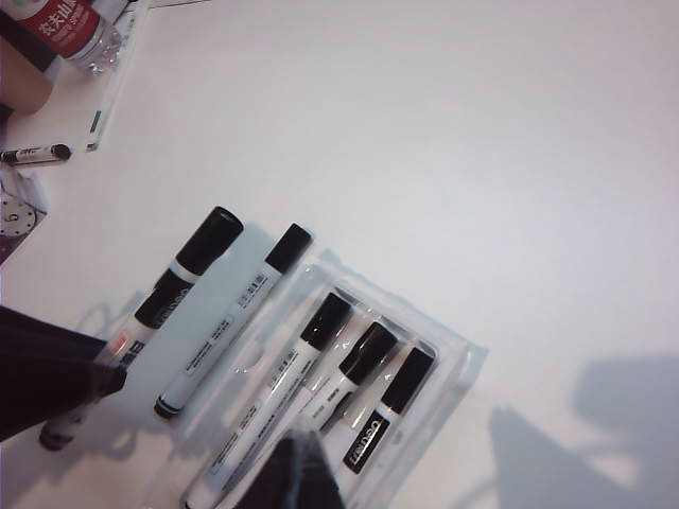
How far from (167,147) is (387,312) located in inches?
11.50

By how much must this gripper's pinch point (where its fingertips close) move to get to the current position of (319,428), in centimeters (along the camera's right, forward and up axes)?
(-0.4, 14.8, -5.2)

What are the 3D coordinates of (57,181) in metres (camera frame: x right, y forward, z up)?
(-0.294, 0.495, 0.073)

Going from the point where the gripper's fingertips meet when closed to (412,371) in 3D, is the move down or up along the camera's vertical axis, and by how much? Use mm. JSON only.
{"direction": "down", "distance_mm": 20}

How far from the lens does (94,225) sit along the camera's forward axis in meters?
0.433

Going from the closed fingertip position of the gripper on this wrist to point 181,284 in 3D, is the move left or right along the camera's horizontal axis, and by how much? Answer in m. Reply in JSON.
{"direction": "left", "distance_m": 0.064}

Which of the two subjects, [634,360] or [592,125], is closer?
[634,360]

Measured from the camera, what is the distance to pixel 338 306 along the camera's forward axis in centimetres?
26.8

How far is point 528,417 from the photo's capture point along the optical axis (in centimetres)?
21.8

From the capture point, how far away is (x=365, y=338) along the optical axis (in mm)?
249

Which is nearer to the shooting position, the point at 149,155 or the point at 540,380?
the point at 540,380

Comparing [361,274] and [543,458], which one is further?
[361,274]

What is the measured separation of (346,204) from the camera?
0.317m

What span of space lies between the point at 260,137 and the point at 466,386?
25.1 centimetres

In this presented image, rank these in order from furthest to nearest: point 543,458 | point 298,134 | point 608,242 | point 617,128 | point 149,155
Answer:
point 149,155
point 298,134
point 617,128
point 608,242
point 543,458

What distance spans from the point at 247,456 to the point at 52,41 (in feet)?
1.585

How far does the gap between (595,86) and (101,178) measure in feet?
1.375

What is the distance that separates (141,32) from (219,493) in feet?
1.685

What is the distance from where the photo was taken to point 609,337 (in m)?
0.217

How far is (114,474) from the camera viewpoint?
0.308 metres

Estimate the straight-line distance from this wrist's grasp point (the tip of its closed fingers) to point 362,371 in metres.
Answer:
0.150

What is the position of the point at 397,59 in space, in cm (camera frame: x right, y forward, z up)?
(3.8, 35.2, 14.1)

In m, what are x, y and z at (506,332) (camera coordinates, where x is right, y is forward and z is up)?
(0.079, 0.238, -0.039)

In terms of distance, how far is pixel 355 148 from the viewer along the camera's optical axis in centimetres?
33.3

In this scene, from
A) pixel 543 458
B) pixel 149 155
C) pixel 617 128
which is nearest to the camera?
pixel 543 458

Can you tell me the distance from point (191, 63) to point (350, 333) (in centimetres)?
34.8

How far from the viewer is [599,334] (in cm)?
22.0
